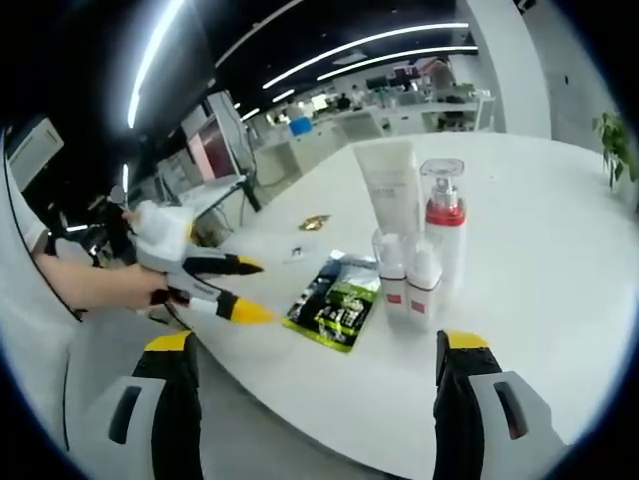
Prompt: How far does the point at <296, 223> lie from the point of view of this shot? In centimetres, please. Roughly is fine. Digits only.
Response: 54

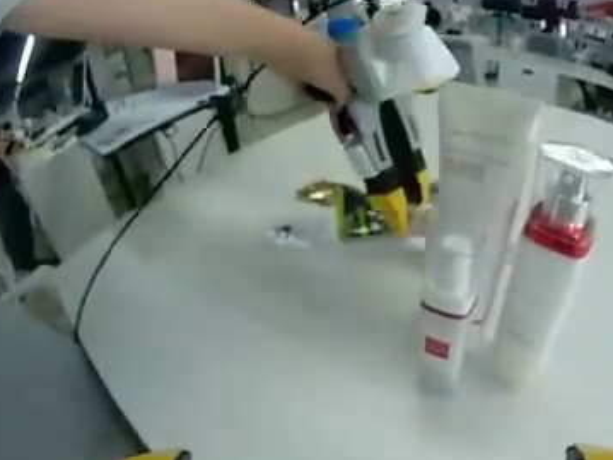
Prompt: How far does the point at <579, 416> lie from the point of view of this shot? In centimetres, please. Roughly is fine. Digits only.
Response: 17

